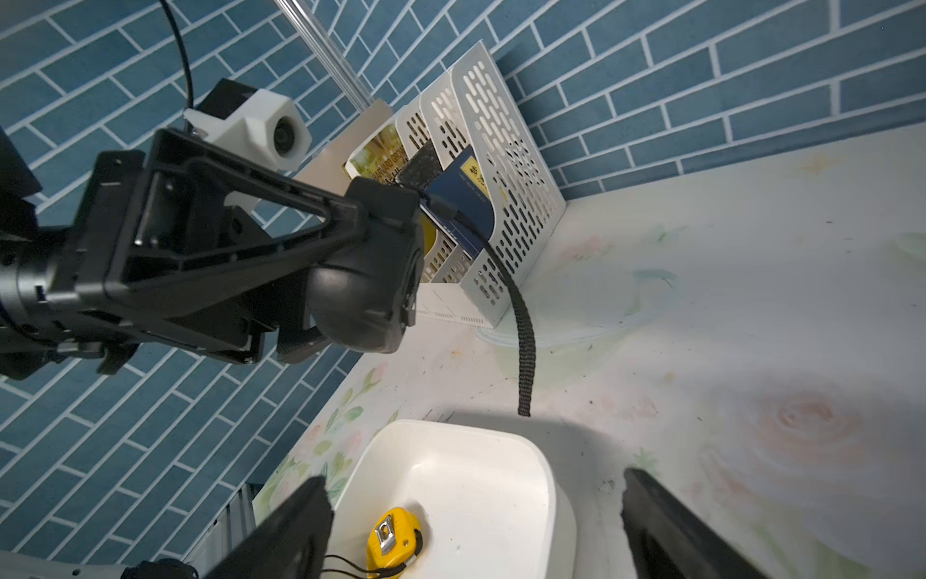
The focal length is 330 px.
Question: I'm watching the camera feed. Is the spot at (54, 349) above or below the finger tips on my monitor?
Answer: above

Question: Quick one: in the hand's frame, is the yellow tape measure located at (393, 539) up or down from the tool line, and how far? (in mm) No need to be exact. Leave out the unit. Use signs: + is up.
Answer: -264

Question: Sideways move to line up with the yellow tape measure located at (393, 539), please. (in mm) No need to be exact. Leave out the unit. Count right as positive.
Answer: -78

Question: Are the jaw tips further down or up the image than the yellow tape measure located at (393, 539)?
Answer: up

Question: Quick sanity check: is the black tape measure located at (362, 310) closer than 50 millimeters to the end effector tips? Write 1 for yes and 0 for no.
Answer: 0

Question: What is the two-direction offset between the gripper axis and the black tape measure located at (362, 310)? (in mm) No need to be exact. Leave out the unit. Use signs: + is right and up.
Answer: [-46, 22]

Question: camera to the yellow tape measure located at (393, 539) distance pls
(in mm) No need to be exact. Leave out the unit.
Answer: 332

